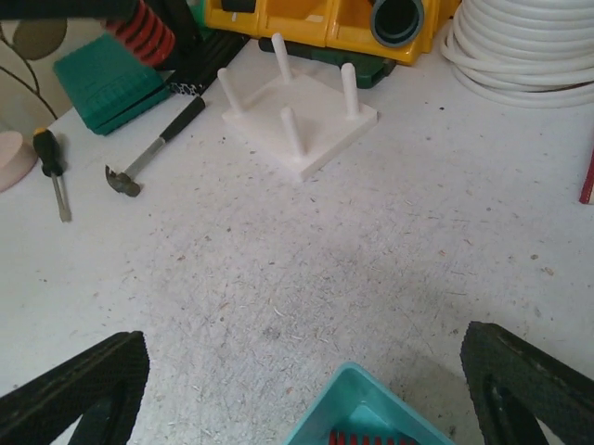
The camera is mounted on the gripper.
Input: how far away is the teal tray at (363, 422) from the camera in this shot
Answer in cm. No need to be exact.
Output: about 24 cm
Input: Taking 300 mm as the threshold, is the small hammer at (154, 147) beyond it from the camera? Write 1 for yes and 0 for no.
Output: 1
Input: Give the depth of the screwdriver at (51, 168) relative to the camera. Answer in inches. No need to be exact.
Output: about 19 in
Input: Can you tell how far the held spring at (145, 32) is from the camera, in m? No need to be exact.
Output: about 0.20 m
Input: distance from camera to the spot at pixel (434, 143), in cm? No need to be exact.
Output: about 37 cm
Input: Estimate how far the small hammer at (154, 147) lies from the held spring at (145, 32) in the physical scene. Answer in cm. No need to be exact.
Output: about 27 cm
